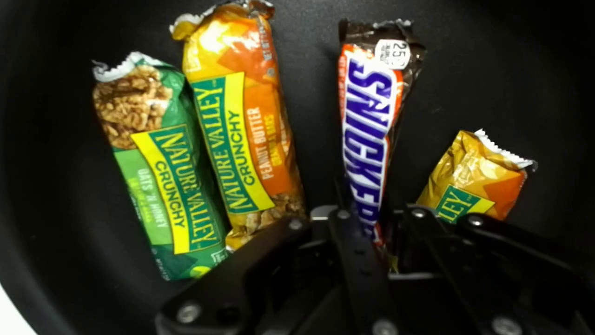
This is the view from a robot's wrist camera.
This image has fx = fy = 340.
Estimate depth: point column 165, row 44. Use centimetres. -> 16.0
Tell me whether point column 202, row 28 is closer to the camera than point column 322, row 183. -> yes
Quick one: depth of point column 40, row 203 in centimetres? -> 15.2
